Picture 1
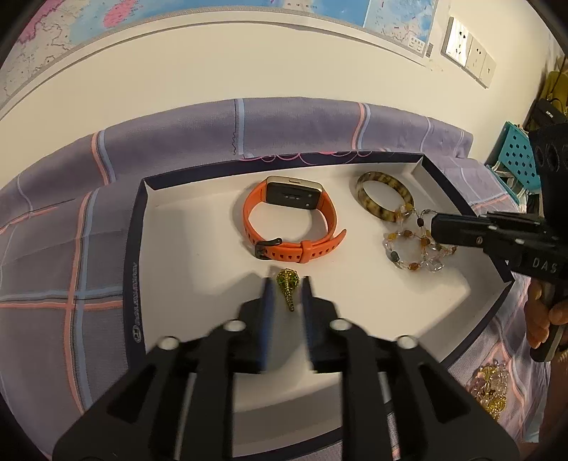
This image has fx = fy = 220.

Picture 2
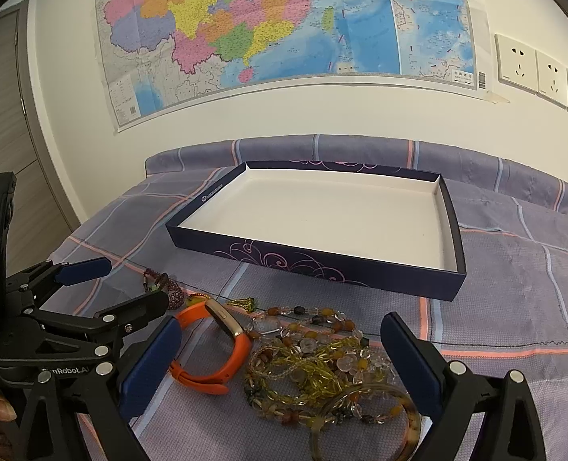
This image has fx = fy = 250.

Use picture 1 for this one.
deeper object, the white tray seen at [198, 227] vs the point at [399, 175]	the point at [399, 175]
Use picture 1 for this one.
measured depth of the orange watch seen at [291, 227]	160 mm
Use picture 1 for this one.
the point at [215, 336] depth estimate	70 mm
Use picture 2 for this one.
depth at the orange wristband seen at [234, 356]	136 mm
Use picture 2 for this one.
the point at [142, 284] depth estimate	222 mm
